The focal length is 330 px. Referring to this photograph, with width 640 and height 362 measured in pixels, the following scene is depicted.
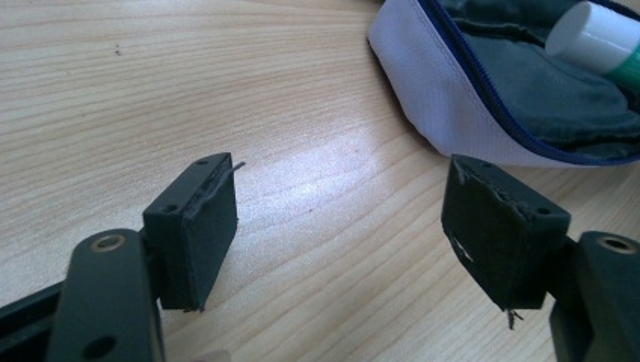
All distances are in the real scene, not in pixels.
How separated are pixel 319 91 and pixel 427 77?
2.05 inches

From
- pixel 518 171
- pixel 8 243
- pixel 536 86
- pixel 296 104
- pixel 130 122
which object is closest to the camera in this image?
pixel 8 243

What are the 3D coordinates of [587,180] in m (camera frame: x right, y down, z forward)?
(0.168, -0.001, 0.204)

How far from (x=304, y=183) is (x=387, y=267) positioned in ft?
0.16

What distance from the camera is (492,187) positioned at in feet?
0.25

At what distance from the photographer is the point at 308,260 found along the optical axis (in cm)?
12.4

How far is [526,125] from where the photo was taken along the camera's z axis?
19.1 cm

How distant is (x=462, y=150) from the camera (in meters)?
0.15

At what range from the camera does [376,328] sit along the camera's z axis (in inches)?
4.75

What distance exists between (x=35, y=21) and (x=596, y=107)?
1.058ft

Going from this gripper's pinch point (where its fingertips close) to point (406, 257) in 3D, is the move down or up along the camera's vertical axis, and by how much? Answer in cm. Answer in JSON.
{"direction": "down", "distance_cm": 3.7}

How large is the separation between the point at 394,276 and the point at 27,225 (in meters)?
0.13

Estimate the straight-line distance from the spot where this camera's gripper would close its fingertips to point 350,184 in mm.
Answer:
38

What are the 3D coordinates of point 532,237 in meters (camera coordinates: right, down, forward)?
(0.043, 0.011, 0.066)

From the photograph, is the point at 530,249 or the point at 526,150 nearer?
the point at 530,249

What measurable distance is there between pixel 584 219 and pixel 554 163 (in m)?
0.06

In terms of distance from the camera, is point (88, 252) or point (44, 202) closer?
point (88, 252)

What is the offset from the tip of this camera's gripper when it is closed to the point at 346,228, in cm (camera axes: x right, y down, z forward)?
(0.6, 2.4, 2.7)

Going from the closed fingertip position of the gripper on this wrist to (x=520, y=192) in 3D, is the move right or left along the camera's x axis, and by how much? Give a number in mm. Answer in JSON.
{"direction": "right", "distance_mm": 40}

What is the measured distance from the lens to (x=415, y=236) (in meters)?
0.14

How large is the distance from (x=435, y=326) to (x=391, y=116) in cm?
10.1

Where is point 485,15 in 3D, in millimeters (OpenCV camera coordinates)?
(115, -115, 226)

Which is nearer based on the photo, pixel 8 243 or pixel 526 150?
pixel 8 243

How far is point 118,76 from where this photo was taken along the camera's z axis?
13.1 cm

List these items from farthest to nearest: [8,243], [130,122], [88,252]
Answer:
[130,122]
[8,243]
[88,252]

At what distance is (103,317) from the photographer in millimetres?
51

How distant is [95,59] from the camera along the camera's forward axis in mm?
131
